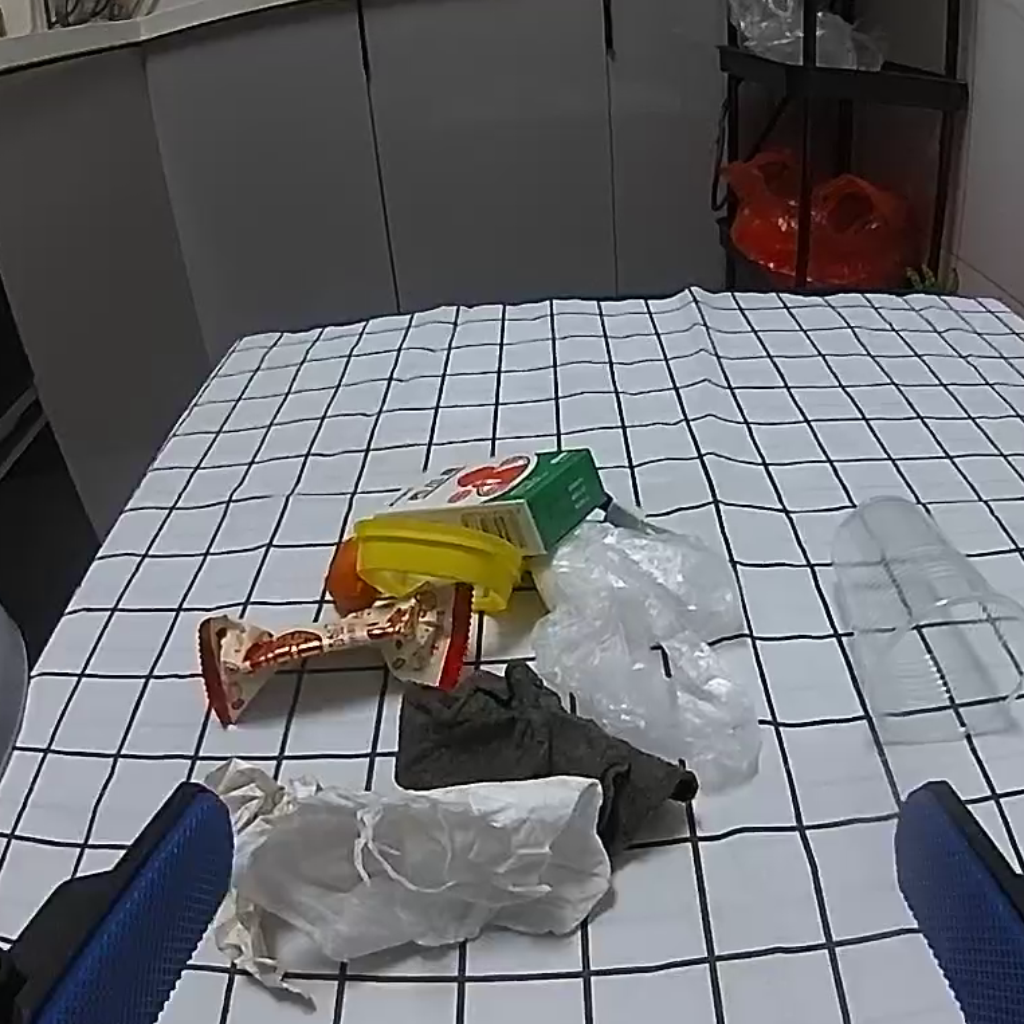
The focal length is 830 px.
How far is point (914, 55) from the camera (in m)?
0.813
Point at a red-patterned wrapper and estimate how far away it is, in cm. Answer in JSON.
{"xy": [313, 642], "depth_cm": 31.1}
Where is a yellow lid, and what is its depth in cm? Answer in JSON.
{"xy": [432, 554], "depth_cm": 31.7}
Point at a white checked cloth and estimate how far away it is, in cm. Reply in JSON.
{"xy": [760, 1011], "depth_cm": 21.9}
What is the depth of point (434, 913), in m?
0.236
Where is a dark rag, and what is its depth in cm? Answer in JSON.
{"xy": [520, 736], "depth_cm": 26.2}
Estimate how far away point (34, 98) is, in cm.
70.1
